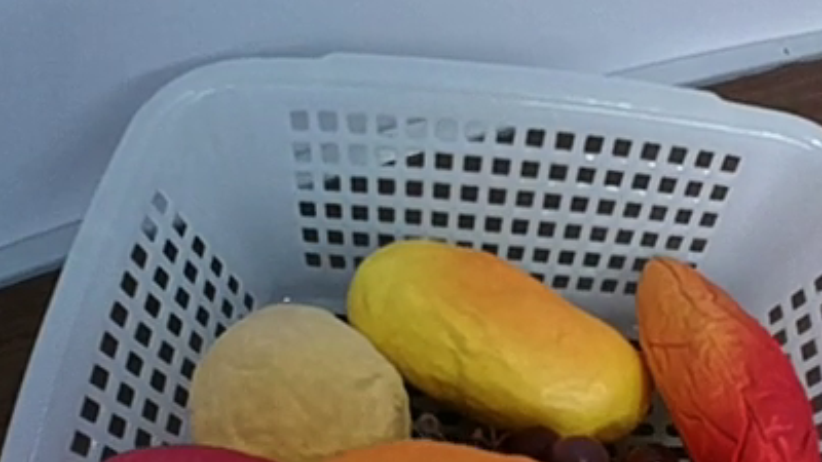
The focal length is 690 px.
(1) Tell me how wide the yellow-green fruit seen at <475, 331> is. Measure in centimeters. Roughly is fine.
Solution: 5 centimeters
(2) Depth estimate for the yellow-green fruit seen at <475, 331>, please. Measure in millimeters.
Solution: 228 millimeters
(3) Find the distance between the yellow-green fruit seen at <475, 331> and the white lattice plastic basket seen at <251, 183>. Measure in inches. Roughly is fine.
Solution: 4 inches
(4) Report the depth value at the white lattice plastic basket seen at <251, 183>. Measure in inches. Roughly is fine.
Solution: 10 inches
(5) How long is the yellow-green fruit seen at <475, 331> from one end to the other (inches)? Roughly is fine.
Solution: 4 inches
